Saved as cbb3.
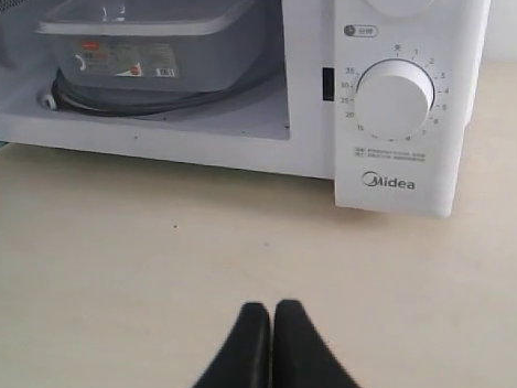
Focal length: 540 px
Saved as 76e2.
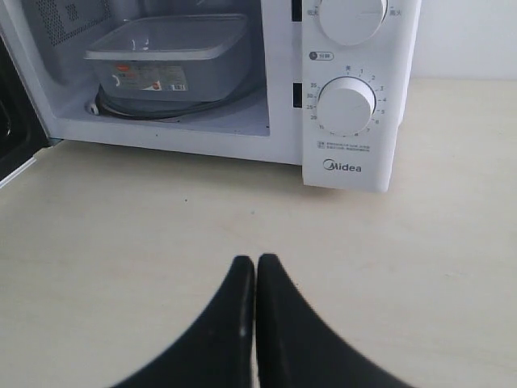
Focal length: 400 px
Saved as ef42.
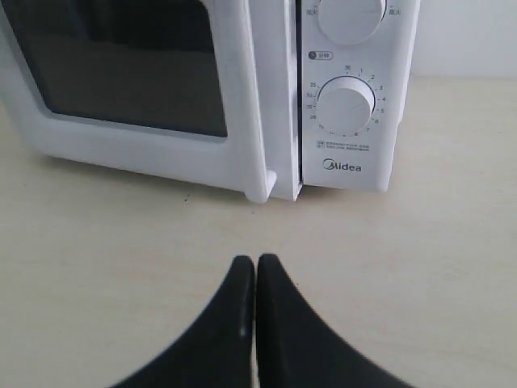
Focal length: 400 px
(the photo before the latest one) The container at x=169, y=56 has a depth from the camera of 43.0 cm.
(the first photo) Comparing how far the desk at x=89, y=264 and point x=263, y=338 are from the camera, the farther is the desk at x=89, y=264.
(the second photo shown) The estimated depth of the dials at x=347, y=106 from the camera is 31.1 cm.
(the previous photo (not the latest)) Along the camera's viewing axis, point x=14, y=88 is 44.7 cm out.
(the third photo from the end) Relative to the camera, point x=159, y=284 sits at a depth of 37.2 cm.
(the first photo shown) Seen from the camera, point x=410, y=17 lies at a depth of 29.3 cm.
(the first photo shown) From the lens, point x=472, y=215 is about 39.6 cm away.
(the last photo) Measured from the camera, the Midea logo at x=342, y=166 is 36.3 cm away.
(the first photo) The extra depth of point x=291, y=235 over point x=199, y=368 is 8.6 cm.
